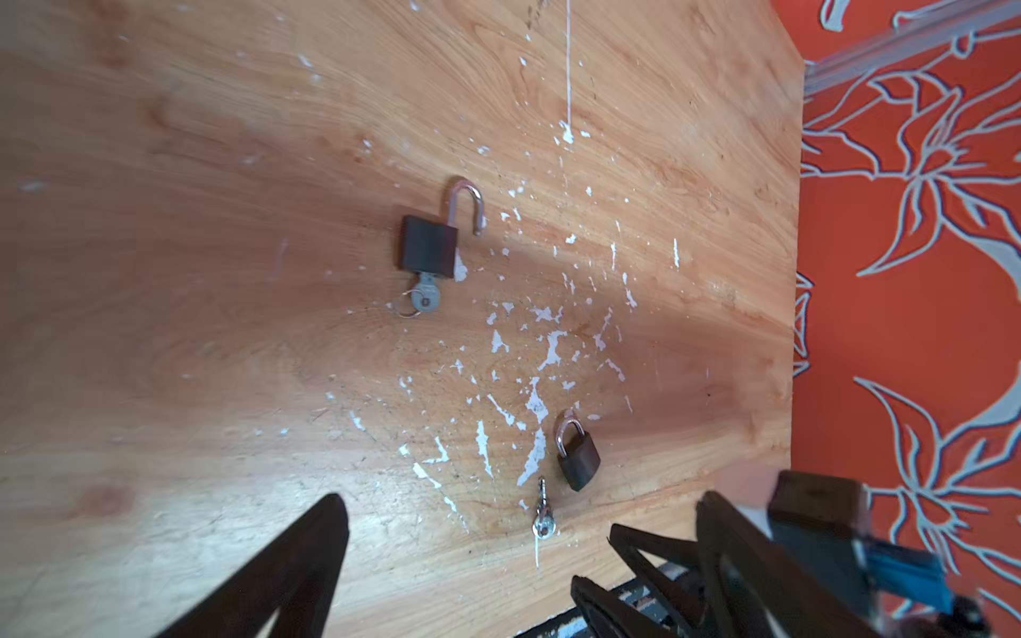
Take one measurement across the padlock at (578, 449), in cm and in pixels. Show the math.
True size ≈ 3.2 cm
Endpoints: (557, 458), (594, 444)
Apparent size = sqrt((594 - 557)^2 + (458 - 444)^2) = 40 px
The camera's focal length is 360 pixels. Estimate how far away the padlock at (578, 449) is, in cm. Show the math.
Depth = focal length * true size / apparent size = 360 * 3.2 / 40 = 28.8 cm
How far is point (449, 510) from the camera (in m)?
0.220
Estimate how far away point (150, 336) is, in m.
0.143
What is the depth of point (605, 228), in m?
0.310
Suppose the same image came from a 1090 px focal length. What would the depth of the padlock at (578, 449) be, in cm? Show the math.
Depth = focal length * true size / apparent size = 1090 * 3.2 / 40 = 87.2 cm
